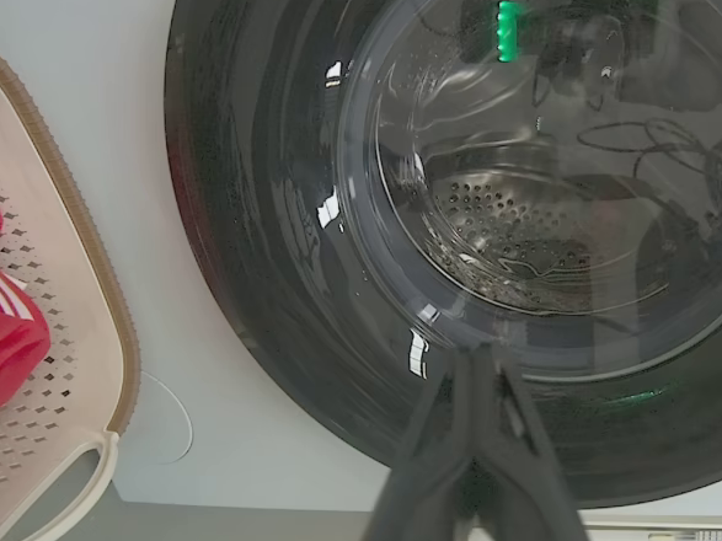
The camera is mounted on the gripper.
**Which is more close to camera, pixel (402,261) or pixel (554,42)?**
Pixel (554,42), by the look of it.

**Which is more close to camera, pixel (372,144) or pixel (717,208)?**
Pixel (717,208), by the look of it.

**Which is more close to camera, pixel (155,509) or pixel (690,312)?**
Pixel (690,312), by the look of it.

